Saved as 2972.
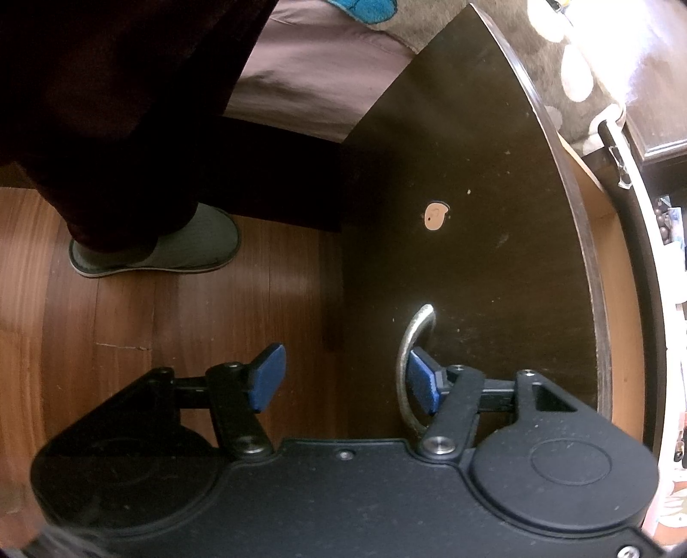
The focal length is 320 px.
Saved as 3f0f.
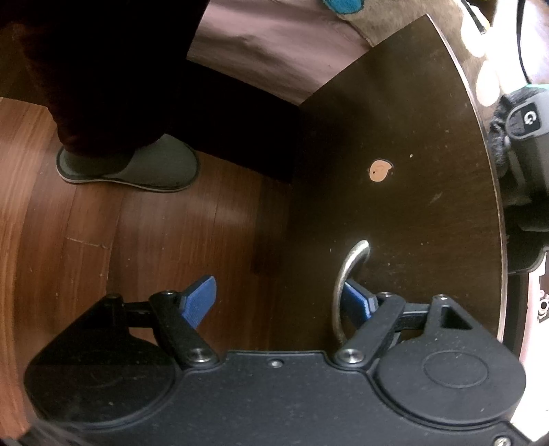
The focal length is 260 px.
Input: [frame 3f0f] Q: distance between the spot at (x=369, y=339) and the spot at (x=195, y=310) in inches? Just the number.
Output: 3
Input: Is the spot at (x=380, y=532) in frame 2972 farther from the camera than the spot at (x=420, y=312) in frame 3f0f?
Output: No.
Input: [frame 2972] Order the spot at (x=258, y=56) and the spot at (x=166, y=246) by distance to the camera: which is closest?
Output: spot at (x=258, y=56)
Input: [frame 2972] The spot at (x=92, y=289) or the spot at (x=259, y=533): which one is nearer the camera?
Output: spot at (x=259, y=533)
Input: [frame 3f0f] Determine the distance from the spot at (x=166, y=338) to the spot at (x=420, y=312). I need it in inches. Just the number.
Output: 4
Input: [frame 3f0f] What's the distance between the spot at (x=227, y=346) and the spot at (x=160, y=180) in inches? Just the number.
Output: 14
